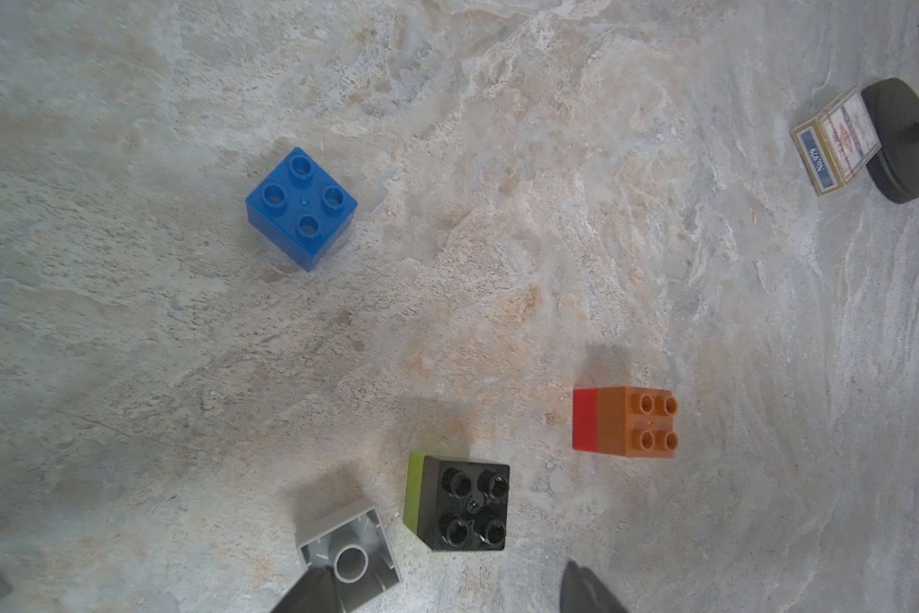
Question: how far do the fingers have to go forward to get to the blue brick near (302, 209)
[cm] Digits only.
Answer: 10.4

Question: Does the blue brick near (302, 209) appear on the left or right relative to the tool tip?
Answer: left

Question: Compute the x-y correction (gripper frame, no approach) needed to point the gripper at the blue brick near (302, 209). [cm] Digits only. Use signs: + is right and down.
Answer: -5.8, -6.4

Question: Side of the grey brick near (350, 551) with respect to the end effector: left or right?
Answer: left

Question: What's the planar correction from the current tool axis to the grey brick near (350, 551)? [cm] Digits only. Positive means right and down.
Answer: -3.8, 4.4

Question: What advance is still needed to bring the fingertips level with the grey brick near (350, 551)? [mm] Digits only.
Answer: 43

